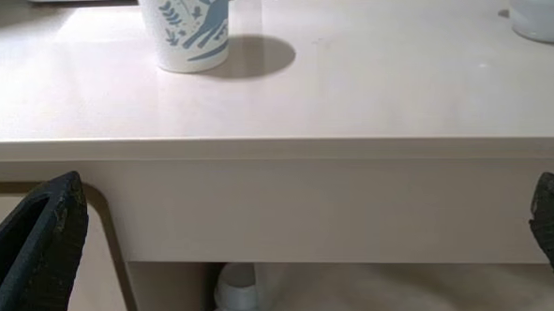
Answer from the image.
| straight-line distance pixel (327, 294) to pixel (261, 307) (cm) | 8.0 |
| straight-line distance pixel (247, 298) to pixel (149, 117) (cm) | 36.5 |
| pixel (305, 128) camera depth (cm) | 36.1 |
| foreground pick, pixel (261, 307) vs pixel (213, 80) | pixel (213, 80) |
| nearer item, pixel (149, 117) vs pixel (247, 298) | pixel (149, 117) |
